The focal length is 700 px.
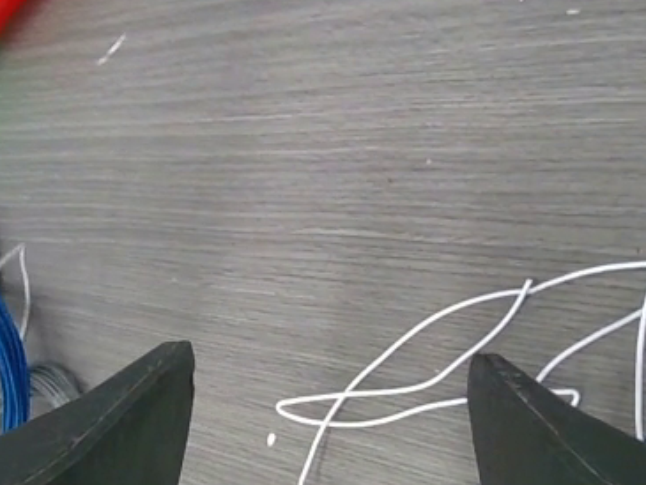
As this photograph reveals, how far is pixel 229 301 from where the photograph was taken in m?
0.32

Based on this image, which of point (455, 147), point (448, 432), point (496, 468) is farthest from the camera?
point (455, 147)

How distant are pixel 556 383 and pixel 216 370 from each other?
153 mm

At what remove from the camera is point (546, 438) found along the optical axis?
92 millimetres

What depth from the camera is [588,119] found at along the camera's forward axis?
0.24m

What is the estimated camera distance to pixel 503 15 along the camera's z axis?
0.882 ft

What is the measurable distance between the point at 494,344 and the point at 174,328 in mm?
160

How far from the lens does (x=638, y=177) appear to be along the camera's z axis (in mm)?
230

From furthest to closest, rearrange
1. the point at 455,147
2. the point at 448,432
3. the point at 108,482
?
the point at 455,147
the point at 448,432
the point at 108,482

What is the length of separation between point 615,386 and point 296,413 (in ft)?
0.42

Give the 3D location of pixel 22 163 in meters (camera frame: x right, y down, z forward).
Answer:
(-0.183, -0.047, 0.428)

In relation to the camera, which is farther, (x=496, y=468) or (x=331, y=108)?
(x=331, y=108)

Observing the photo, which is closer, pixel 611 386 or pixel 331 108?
pixel 611 386

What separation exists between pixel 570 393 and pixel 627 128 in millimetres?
92

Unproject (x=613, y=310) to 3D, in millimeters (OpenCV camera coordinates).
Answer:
(96, 23, 226)

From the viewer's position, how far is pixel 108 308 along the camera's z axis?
0.36m

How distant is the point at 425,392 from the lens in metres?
0.26

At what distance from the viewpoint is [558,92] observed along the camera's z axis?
251 mm

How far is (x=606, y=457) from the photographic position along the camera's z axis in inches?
3.32

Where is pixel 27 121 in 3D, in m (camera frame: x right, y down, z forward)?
(-0.181, -0.074, 0.431)

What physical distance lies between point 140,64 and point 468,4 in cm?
18.7

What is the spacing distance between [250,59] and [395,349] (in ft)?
0.53

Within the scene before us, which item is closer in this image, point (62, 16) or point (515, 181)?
point (515, 181)
